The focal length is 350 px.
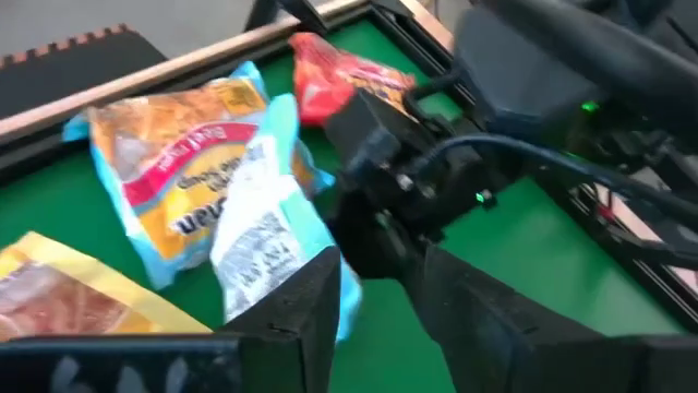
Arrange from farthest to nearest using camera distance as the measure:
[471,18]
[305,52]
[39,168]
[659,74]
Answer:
[305,52], [39,168], [471,18], [659,74]

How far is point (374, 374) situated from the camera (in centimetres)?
25.7

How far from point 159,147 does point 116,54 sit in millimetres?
1284

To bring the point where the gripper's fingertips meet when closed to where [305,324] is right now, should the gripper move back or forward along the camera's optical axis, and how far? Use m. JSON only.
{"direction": "back", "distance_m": 0.048}

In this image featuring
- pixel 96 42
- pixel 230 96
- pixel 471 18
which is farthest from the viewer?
pixel 96 42

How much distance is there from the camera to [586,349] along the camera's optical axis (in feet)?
0.139

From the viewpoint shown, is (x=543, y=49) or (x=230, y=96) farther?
(x=230, y=96)

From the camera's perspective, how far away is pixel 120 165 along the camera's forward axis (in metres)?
0.211

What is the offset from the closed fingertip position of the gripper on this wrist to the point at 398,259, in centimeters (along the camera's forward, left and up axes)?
(9.8, -1.7, -1.6)

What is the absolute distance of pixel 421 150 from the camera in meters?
0.170

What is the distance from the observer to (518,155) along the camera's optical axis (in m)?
0.197

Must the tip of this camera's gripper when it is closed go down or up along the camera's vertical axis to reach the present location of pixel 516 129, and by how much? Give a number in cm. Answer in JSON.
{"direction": "up", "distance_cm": 5.0}

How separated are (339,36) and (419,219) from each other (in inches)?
12.56

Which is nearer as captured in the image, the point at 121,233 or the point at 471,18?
the point at 471,18

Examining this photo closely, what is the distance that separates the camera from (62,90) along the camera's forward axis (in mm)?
1052

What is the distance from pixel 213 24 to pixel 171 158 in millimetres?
1605

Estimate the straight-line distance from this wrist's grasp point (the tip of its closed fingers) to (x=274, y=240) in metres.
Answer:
0.056

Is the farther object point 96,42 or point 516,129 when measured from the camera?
point 96,42

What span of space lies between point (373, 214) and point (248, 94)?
0.140 m

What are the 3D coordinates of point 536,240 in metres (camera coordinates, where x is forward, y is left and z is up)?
(0.437, -0.229, -0.051)

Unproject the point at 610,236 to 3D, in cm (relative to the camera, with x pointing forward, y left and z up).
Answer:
(50.7, -37.4, -5.3)

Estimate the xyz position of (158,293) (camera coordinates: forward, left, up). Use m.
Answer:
(0.212, 0.117, -0.056)

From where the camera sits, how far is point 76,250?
0.658 ft

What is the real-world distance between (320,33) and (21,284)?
1.116 ft

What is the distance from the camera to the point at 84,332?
16.5 cm

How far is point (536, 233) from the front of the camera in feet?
1.461

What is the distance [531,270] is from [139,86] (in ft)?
1.398
